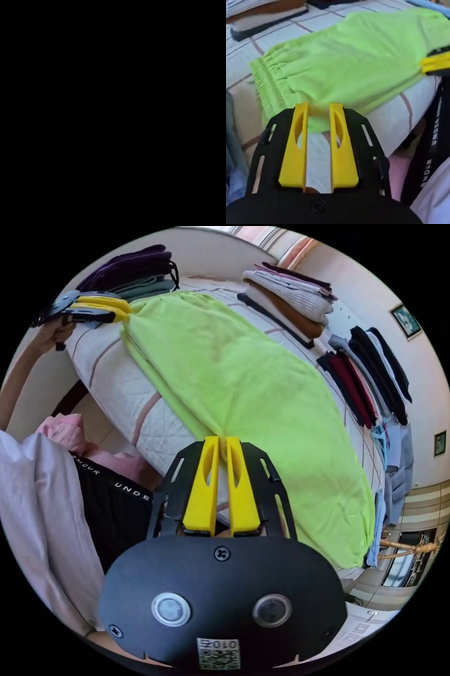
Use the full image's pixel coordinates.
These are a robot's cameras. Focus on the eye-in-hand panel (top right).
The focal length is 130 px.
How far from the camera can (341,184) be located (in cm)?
6.5

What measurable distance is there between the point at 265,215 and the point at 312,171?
0.734 ft

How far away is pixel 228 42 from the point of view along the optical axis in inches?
18.93

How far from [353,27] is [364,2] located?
55.0 cm

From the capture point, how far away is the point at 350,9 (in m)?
0.64

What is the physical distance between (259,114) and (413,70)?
1.528ft

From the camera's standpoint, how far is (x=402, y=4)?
804mm

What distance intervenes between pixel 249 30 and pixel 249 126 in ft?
1.73

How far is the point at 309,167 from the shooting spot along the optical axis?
25.1 centimetres

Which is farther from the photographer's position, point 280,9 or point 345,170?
point 280,9

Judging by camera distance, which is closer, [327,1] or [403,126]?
[403,126]

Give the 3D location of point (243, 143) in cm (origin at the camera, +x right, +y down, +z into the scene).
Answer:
(-21.4, 7.6, 24.5)

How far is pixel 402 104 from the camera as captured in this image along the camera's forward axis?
1.135 ft

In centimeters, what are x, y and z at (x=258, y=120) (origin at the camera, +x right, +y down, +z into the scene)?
(-19.1, 2.3, 27.9)

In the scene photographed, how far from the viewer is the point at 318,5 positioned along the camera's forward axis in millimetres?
640

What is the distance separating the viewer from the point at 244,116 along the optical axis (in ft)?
0.93

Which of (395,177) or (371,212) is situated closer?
(371,212)

